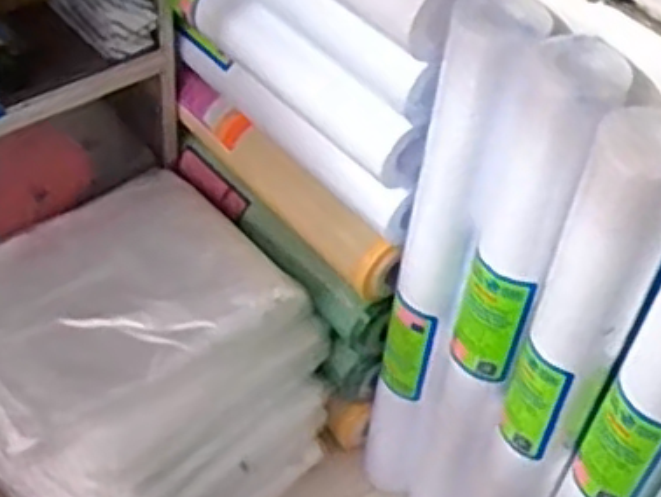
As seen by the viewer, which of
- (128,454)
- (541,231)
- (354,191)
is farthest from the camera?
(354,191)

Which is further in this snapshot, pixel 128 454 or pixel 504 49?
pixel 128 454

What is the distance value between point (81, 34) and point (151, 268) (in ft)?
0.75

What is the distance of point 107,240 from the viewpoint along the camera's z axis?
0.89 meters

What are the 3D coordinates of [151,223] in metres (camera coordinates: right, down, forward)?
(-0.161, -0.023, 0.895)

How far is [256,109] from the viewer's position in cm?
87.9

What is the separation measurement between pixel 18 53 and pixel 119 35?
0.308 ft

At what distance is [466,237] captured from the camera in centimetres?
71.1

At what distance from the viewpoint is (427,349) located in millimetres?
794

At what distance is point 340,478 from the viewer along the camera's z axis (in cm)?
95.6

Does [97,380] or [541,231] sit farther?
[97,380]

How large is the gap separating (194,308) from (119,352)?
0.07m

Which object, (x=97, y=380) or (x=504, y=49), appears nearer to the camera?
(x=504, y=49)

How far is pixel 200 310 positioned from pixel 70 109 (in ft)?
0.69

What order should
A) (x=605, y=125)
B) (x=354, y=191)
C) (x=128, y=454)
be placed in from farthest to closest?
(x=354, y=191)
(x=128, y=454)
(x=605, y=125)

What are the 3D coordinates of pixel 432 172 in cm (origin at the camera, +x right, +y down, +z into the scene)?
(7.2, -5.3, 70.0)

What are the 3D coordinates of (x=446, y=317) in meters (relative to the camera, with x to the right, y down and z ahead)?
(0.089, 0.053, 0.766)

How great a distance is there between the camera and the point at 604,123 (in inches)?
21.70

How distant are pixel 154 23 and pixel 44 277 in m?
0.24

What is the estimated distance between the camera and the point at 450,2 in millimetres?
625

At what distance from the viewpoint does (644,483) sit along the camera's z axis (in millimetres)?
662

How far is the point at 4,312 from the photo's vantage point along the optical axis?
2.739 ft

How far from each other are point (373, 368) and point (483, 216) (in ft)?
0.82
